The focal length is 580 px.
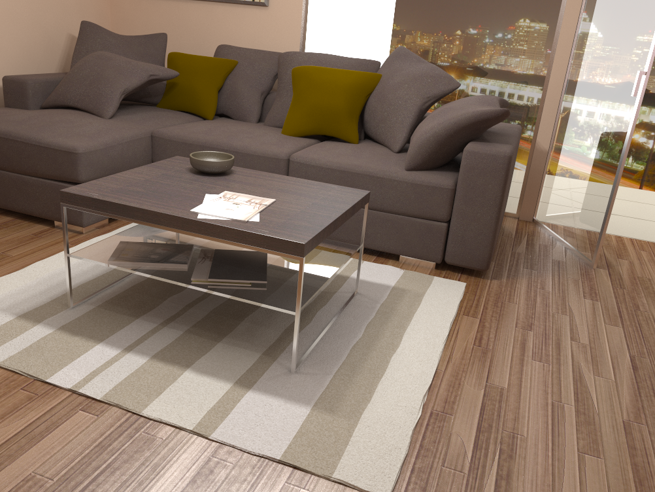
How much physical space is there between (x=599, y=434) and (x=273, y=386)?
1.21 m

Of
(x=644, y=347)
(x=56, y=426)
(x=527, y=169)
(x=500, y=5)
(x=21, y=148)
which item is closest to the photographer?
(x=56, y=426)

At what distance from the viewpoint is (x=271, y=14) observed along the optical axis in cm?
479

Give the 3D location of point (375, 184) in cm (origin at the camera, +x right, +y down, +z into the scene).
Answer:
(28, -36, 339)

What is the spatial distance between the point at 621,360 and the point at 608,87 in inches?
74.4

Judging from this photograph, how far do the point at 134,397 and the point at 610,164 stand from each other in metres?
3.07

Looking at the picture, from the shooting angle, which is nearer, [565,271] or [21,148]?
[21,148]

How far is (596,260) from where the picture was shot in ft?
12.1

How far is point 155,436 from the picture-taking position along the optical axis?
6.23 ft

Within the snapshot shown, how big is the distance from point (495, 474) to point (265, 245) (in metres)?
1.11

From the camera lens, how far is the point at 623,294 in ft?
11.1

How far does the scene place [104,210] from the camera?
2369mm

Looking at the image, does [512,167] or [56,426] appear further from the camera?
[512,167]

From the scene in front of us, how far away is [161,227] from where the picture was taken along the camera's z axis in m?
2.30

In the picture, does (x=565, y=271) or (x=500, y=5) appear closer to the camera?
(x=565, y=271)

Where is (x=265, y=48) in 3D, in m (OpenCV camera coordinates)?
(-0.53, -1.67, 4.90)

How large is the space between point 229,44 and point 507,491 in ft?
14.1

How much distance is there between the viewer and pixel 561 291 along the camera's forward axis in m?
3.33

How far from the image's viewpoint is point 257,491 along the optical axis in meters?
1.72

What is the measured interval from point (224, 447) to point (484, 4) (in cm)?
371

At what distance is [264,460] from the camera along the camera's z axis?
6.03ft

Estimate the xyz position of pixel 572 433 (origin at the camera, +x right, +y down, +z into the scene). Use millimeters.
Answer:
(891, 682, 2111)

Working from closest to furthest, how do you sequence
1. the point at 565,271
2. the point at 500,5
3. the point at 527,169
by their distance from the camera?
the point at 565,271, the point at 500,5, the point at 527,169
